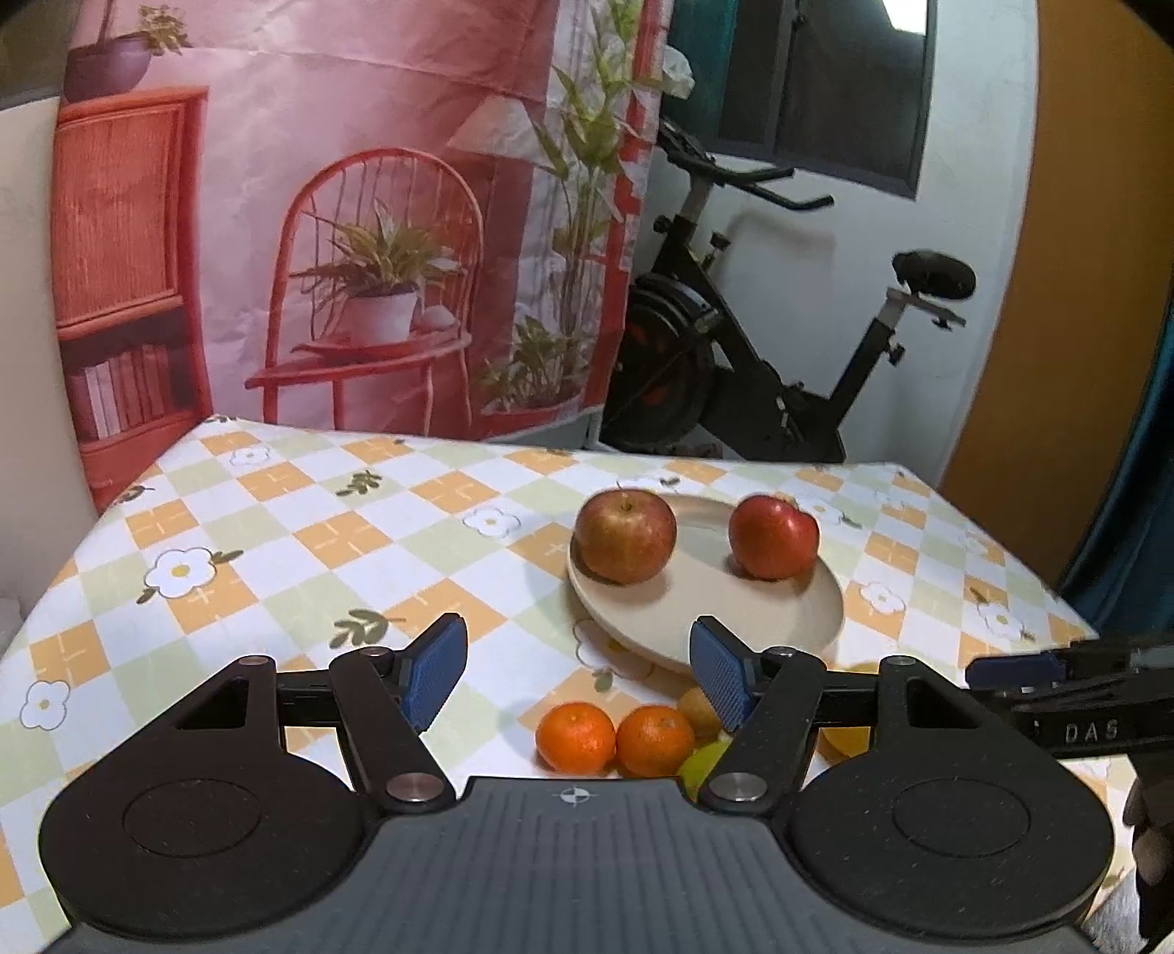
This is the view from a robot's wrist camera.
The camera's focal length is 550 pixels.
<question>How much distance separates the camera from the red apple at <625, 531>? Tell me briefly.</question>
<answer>Close to 0.34 meters.</answer>
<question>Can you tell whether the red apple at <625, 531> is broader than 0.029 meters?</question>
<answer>Yes</answer>
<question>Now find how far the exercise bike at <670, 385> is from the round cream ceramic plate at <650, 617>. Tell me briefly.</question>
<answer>approx 1.19 meters</answer>
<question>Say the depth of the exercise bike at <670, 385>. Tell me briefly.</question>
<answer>The exercise bike at <670, 385> sits about 1.45 meters away.</answer>
